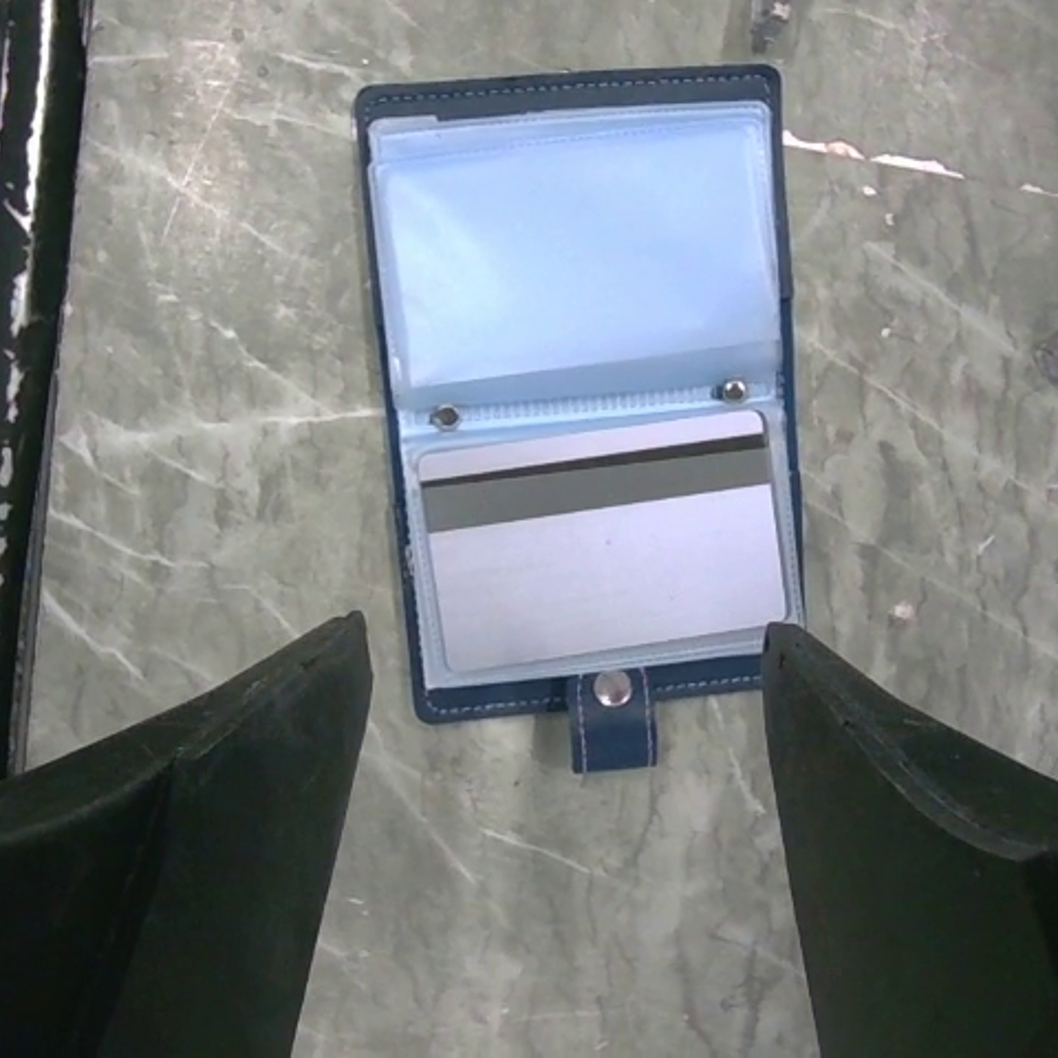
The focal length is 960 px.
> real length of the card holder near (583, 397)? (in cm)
Roughly 17.2 cm.
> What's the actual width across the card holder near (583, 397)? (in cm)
Somewhere near 10.3 cm.
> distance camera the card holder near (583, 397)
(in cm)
The card holder near (583, 397) sits about 23.3 cm away.
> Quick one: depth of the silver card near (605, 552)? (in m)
Close to 0.237 m.
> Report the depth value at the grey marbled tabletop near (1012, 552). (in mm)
It's about 261 mm away.
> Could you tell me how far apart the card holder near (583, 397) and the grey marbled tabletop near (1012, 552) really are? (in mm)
About 126 mm, straight-line.
